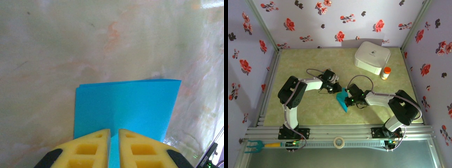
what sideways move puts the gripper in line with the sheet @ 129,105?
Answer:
11mm to the right
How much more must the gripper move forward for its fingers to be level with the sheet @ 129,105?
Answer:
about 8mm
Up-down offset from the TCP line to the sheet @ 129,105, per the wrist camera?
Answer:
13mm up
